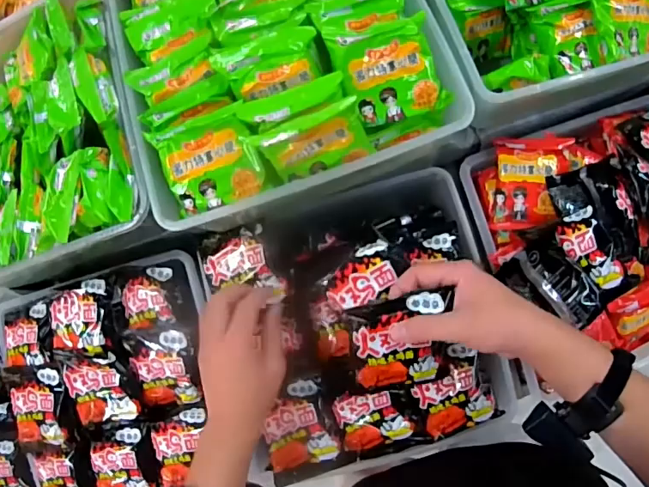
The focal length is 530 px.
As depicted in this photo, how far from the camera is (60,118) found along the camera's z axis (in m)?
0.463

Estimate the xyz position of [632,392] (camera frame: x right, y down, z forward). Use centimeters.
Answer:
(25.0, 12.6, 36.5)

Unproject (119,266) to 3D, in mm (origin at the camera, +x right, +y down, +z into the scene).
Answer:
(-243, 31, 596)

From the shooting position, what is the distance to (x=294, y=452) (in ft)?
1.771

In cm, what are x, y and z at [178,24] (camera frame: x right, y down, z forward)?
(-14.6, -21.8, 48.1)

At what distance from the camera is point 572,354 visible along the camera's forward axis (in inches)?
15.51

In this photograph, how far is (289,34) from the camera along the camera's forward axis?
43.2 cm

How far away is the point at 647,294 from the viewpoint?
0.535 meters

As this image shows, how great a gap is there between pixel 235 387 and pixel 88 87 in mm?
324

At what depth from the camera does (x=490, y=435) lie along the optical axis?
0.554 metres

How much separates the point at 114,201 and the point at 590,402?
45.0cm

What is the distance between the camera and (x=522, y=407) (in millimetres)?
551

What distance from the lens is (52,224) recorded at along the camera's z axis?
0.457 meters

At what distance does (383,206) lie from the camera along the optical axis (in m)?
0.670
